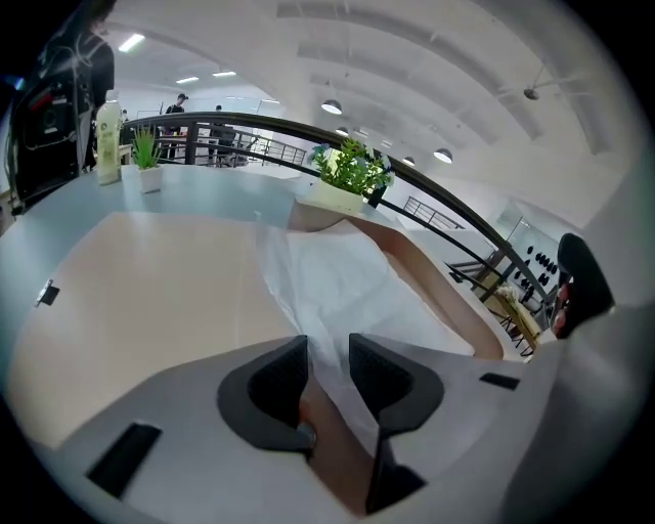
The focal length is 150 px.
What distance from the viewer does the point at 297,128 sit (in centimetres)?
63.8

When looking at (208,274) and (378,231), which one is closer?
(208,274)

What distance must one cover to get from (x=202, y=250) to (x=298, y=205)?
0.449 ft

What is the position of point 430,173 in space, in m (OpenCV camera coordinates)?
(3.938, -3.419, 4.716)

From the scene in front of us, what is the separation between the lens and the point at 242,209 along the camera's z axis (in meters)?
0.241

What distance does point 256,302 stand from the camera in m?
0.120

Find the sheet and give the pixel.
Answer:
[349, 287]

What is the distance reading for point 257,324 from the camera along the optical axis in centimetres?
10.6

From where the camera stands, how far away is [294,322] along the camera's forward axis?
0.124m

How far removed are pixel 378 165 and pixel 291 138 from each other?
5.899 m

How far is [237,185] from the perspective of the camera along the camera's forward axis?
1.061ft

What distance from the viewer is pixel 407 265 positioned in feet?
0.782

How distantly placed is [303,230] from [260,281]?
0.383 feet

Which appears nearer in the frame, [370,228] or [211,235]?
[211,235]

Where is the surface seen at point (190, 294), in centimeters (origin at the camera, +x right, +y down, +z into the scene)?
(-11.1, 2.5, 10.2)

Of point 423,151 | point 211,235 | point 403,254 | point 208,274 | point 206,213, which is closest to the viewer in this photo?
point 208,274

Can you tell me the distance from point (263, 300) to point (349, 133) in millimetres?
6534

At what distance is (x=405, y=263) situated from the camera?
0.243 meters
